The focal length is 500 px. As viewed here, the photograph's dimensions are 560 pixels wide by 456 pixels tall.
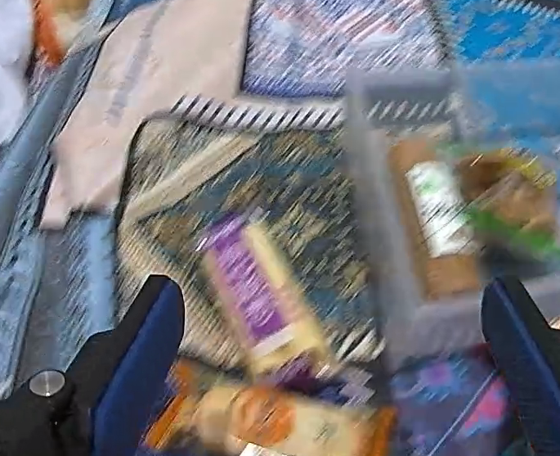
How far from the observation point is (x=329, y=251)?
11.89 inches

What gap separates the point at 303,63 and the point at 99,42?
0.236 meters

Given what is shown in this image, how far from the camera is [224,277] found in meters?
0.282

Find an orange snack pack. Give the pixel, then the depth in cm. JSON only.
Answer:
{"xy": [268, 422], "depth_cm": 21.4}

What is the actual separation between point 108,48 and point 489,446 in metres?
0.450

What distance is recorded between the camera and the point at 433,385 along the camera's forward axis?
0.246 metres

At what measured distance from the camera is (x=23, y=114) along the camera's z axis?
62.4 centimetres

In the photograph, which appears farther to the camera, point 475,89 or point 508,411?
point 475,89

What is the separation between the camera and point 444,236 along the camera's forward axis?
0.256 m

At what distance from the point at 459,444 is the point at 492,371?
0.045m

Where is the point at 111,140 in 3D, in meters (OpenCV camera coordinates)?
(-0.123, -0.060, 0.348)

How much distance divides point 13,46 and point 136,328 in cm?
72.1

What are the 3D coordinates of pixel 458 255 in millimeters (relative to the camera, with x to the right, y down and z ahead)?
(92, 16, 251)

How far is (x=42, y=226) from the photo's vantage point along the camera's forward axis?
1.120 feet

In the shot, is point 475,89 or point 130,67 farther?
point 130,67

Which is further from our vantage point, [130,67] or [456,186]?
[130,67]

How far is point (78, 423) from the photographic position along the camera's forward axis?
72 mm

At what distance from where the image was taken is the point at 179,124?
0.351 metres
